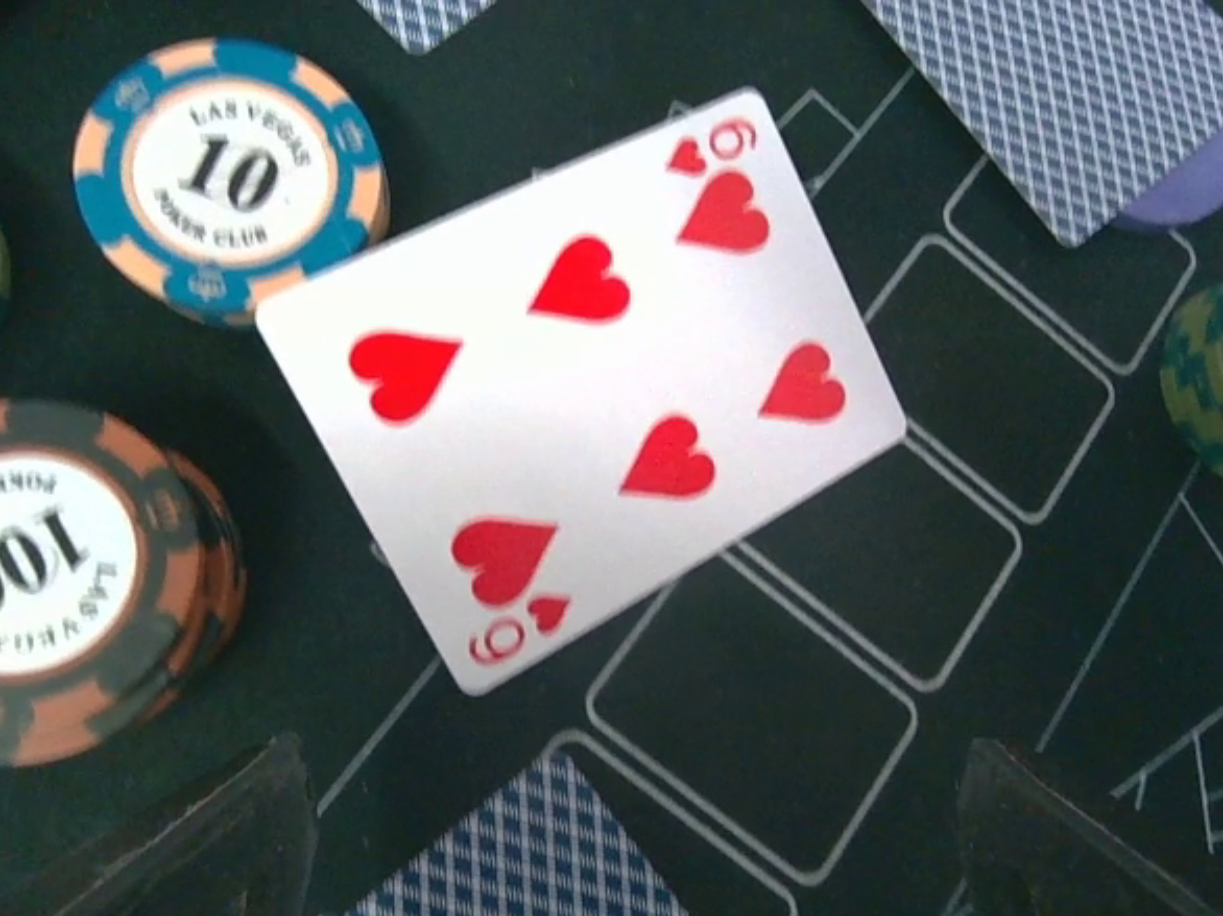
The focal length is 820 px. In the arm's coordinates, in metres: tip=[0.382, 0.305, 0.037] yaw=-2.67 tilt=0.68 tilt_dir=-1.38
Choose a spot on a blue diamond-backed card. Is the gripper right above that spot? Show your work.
Blue diamond-backed card: at (535, 902)
Spot straight below the gripper: (598, 762)
Gap right in the picture ≈ -0.009 m
Gap up in the picture ≈ -0.019 m
Picture right, in the arm's axes = (cos(yaw), sin(yaw)) = (cos(-2.67), sin(-2.67)) = (-0.891, -0.454)
Picture up, in the arm's axes = (-sin(yaw), cos(yaw)) = (0.454, -0.891)
Move = gap right × picture right + gap up × picture up = -0.009 × (-0.891, -0.454) + (-0.019) × (0.454, -0.891) = (-0.001, 0.021) m
Target = tip + move = (0.382, 0.305) + (-0.001, 0.021) = (0.381, 0.326) m
Distance to move = √((-0.001)² + 0.021²) = 0.021 m
Lined up (within 0.02 m)? 0.021 ≥ 0.02, so no
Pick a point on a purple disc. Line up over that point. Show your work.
Purple disc: at (1198, 186)
Spot straight below the gripper: (598, 762)
Gap right in the picture ≈ 0.115 m
Gap up in the picture ≈ 0.102 m
Picture right, in the arm's axes = (cos(yaw), sin(yaw)) = (cos(-2.67), sin(-2.67)) = (-0.891, -0.454)
Picture up, in the arm's axes = (-sin(yaw), cos(yaw)) = (0.454, -0.891)
Move = gap right × picture right + gap up × picture up = 0.115 × (-0.891, -0.454) + 0.102 × (0.454, -0.891) = (-0.056, -0.143) m
Target = tip + move = (0.382, 0.305) + (-0.056, -0.143) = (0.326, 0.162) m
Distance to move = √((-0.056)² + (-0.143)²) = 0.154 m
Lined up before the move (within 0.02 m)? 0.154 ≥ 0.02, so no
